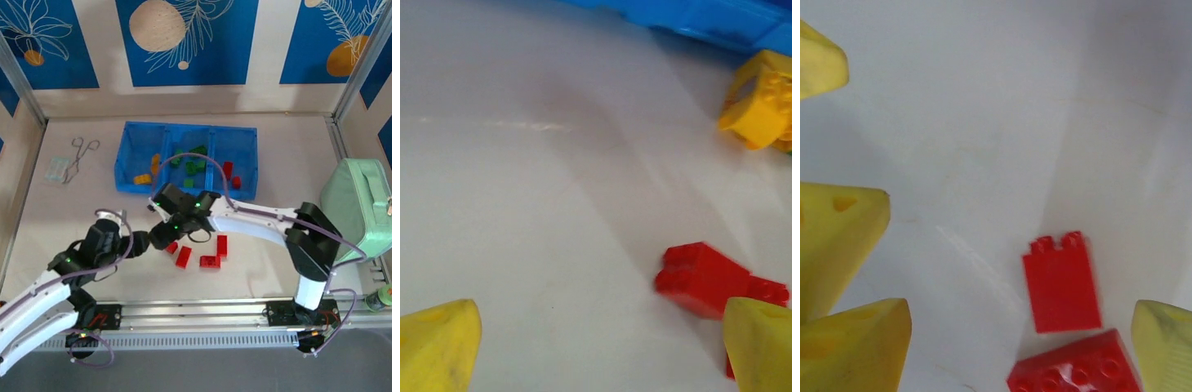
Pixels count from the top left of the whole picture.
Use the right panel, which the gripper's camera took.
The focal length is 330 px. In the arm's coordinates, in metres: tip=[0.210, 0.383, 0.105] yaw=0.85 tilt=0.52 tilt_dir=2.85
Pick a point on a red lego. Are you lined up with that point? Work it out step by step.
Red lego: at (1060, 282)
Going straight down, the gripper lands at: (1051, 271)
Gap right in the image ≈ 0.004 m
Gap up in the image ≈ -0.005 m
Image right, in the arm's axes = (cos(yaw), sin(yaw)) = (cos(0.85), sin(0.85)) = (0.660, 0.751)
Image up, in the arm's axes = (-sin(yaw), cos(yaw)) = (-0.751, 0.660)
Move = gap right · image right + gap up · image up = 0.004 · (0.660, 0.751) + (-0.005) · (-0.751, 0.660) = (0.006, 0.000) m
Goal = tip + move = (0.210, 0.383) + (0.006, 0.000) = (0.216, 0.383) m
Distance to move = √(0.006² + 0.000²) = 0.006 m
Lined up (within 0.02 m)? 0.006 < 0.02, so yes
